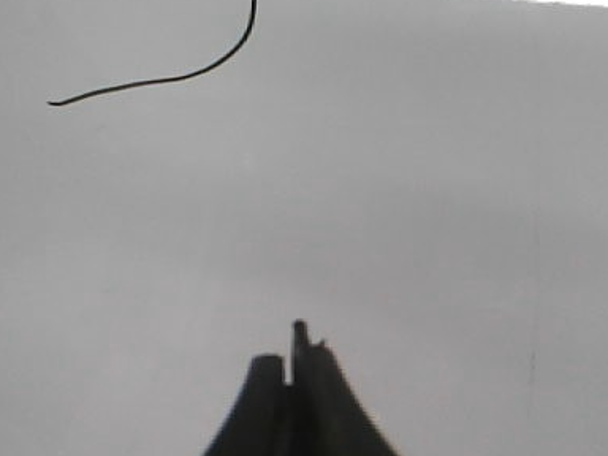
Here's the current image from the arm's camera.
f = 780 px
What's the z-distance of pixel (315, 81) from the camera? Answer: 31.7 centimeters
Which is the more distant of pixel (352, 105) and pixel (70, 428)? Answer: pixel (70, 428)
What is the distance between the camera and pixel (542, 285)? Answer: 31.1 centimeters
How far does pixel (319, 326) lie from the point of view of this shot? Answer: 33.7 centimeters
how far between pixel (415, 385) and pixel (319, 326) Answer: 4.7 centimeters
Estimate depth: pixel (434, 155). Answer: 31.1 centimeters
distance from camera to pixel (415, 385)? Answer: 33.2 centimeters
